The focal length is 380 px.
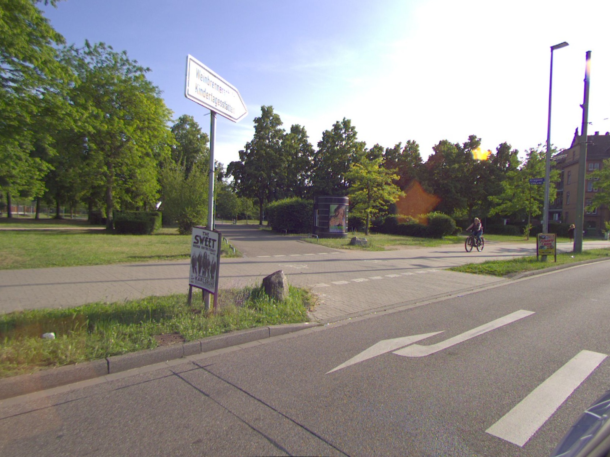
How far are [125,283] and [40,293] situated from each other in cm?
139

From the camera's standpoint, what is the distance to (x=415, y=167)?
52554 mm

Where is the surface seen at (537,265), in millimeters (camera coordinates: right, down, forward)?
(8200, 1260, 13665)

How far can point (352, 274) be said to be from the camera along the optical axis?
9.73m

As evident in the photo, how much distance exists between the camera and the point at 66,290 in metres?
6.20

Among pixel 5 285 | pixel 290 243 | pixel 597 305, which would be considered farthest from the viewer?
pixel 290 243

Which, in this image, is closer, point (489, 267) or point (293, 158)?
point (489, 267)

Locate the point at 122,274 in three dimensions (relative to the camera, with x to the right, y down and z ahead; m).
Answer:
(-3.86, 0.95, 7.89)

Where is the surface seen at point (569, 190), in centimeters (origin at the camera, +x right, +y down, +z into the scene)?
(4961, -678, 7258)

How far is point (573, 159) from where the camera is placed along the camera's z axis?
234 ft

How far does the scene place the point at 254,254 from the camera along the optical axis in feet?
42.7

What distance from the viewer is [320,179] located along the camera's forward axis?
45.4 meters

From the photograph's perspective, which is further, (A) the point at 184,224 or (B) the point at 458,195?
(B) the point at 458,195

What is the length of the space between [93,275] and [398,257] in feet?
33.5

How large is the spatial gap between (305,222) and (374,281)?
2004cm

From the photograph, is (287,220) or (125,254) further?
(287,220)

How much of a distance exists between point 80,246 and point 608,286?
16218 mm

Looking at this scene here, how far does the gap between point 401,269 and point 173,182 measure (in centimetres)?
1697

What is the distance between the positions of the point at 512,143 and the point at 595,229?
21532mm

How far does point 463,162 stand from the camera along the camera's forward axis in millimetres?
49869

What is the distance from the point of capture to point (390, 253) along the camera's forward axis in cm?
1517

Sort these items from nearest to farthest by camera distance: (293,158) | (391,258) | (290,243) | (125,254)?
1. (125,254)
2. (391,258)
3. (290,243)
4. (293,158)

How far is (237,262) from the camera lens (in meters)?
10.5
